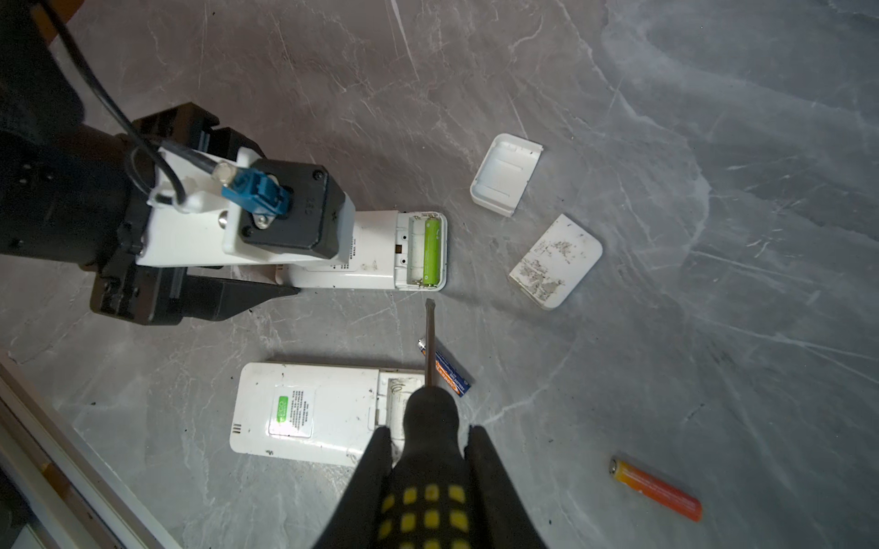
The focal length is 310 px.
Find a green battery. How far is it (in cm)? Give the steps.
Location: (431, 225)
Edge pixels: (430, 285), (434, 217)
Apparent size = √((434 − 430)² + (285 − 217)²) = 68 px
Real size ≈ 4.5 cm
Distance = focal length × real size ÷ apparent size = 310 × 4.5 ÷ 68 = 20.5 cm
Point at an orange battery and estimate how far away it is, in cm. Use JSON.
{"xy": [630, 475], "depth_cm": 16.9}
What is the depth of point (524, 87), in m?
0.25
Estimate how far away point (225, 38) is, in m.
0.34
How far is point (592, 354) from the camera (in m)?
0.20
